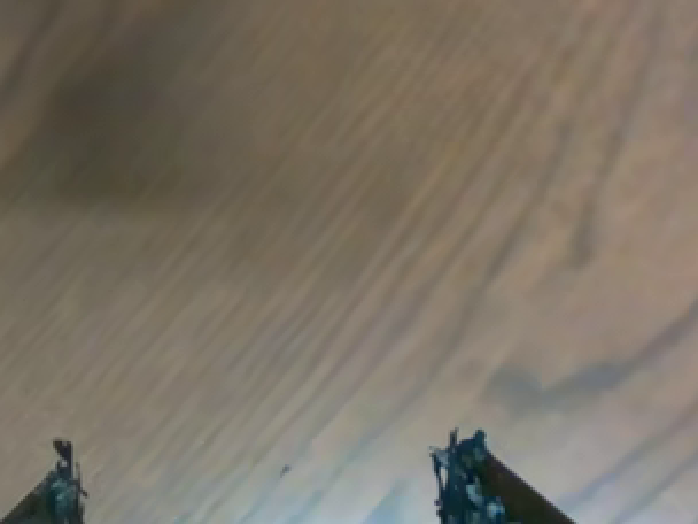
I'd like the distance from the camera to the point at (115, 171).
Maybe 26.0 centimetres.
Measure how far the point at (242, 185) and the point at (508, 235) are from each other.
The distance is about 9.5 centimetres.
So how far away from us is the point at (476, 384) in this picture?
Roughly 26.2 centimetres.
